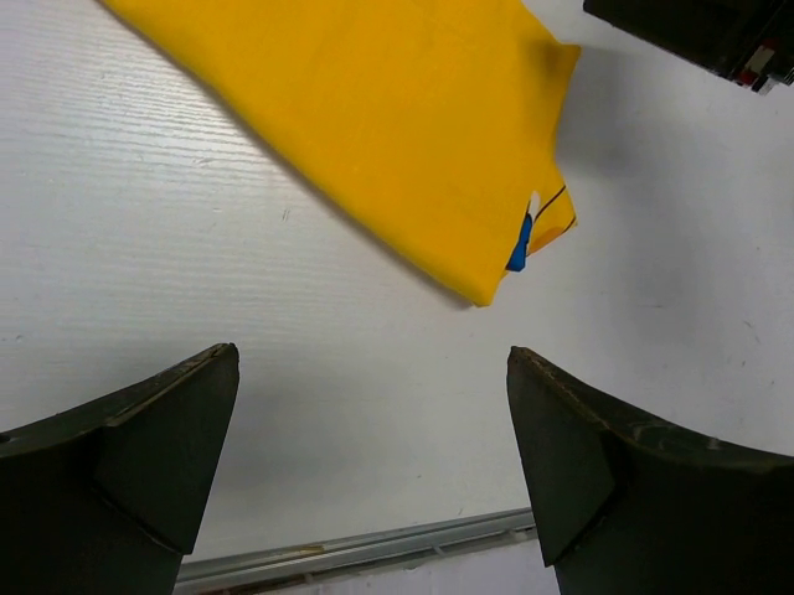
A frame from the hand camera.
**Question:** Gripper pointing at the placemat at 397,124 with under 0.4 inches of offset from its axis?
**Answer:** No

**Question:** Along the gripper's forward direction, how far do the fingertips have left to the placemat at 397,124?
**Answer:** About 163 millimetres

